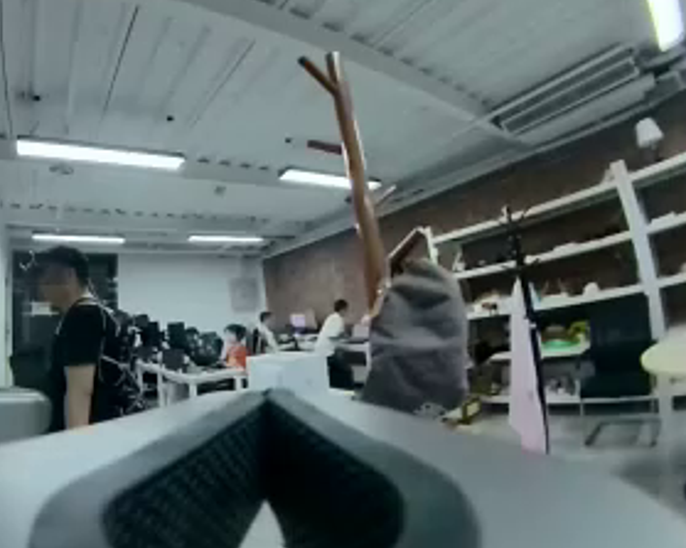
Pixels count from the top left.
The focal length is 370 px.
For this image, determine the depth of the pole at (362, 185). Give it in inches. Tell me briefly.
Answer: The range from the camera to the pole at (362, 185) is 22.6 in.
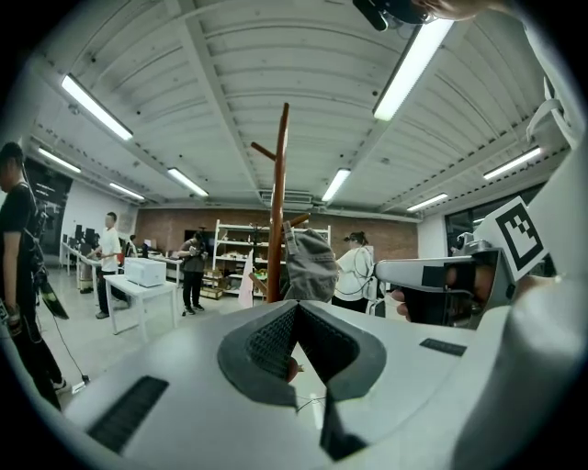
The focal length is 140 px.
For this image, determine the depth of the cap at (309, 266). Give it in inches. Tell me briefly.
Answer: The range from the camera to the cap at (309, 266) is 10.7 in.
